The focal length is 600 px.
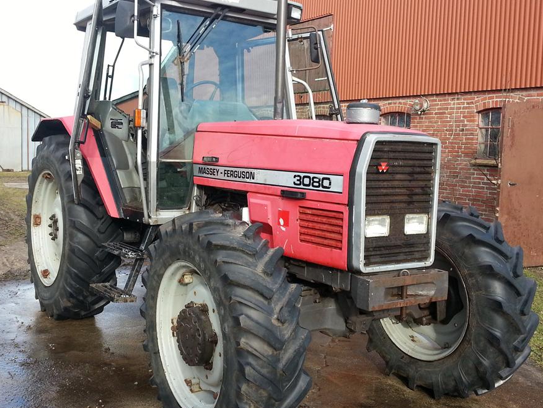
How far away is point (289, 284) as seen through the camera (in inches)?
113

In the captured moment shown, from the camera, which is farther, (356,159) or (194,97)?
(194,97)

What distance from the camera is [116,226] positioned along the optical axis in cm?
488

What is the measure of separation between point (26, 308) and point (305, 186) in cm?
353

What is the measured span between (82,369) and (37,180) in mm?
2156

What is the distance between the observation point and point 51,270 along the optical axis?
5368 millimetres

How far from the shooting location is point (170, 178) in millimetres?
3995

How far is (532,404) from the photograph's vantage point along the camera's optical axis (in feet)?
12.8

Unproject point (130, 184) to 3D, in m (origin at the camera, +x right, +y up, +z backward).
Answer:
(-1.07, 0.15, -4.47)

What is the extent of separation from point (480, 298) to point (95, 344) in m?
2.85

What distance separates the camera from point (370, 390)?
3.99m

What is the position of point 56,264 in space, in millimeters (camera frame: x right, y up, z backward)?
(-1971, -553, -5374)

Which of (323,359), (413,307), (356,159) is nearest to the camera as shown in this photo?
(356,159)

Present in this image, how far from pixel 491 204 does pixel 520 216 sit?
4.29 feet

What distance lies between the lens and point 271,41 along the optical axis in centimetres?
438

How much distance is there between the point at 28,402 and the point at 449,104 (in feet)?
28.3

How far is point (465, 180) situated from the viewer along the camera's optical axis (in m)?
9.94

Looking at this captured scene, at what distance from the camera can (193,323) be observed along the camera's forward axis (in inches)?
123

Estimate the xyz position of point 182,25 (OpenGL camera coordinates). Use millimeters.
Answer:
(-595, 1196, -3968)

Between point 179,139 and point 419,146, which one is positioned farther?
point 179,139

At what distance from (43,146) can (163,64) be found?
207cm

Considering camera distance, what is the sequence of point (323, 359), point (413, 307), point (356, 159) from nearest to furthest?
point (356, 159), point (413, 307), point (323, 359)

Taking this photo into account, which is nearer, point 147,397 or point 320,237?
point 320,237
